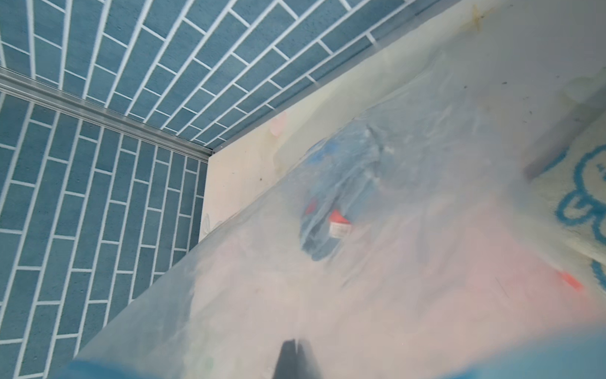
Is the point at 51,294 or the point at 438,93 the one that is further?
the point at 51,294

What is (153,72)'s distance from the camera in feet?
1.58

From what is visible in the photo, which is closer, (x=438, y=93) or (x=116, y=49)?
(x=438, y=93)

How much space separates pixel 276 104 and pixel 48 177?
504mm

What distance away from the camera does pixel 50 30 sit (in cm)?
40.0

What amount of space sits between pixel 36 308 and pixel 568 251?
2.587ft

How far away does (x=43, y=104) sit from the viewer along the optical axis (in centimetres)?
51.7

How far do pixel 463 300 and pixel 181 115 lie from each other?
0.64m

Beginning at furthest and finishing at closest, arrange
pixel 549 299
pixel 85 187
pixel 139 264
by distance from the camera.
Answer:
pixel 139 264 → pixel 85 187 → pixel 549 299

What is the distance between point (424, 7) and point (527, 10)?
0.12m

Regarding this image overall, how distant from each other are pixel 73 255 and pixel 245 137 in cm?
44.4

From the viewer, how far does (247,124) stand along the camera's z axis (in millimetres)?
635

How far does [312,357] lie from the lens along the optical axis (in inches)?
10.25

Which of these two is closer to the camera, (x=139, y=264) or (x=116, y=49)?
(x=116, y=49)

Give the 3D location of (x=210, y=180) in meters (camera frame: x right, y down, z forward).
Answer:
(-0.259, -0.021, 0.689)

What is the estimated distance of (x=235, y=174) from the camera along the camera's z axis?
60.1cm

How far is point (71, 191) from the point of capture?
0.52 m

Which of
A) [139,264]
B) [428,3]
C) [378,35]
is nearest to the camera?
[428,3]

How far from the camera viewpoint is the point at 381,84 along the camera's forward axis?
371 mm

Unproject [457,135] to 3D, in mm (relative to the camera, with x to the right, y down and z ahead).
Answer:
(166, -53, 285)

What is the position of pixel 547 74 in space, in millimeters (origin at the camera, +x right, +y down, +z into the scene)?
(221, -97, 246)

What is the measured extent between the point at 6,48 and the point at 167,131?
0.977ft

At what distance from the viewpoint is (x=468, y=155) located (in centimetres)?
27.2
